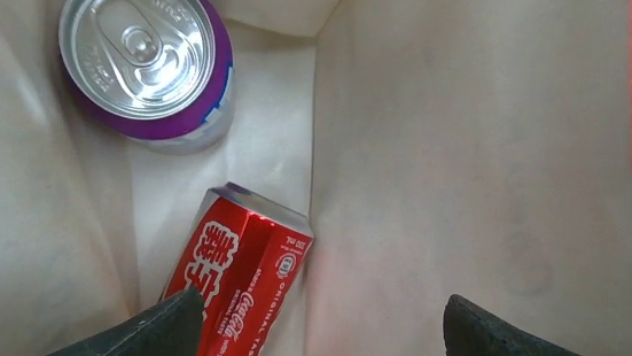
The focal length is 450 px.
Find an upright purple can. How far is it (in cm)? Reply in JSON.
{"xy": [145, 60], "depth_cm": 16.3}
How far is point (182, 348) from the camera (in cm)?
13.0
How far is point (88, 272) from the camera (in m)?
0.124
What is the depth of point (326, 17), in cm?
25.4
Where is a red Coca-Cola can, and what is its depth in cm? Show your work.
Location: (235, 295)
Edges: (172, 275), (276, 319)
Apparent span = sqrt((276 - 172)^2 + (319 - 275)^2) = 113 px
True span: about 6.0 cm
Depth = focal length * true span / apparent span = 450 * 6.0 / 113 = 23.9 cm
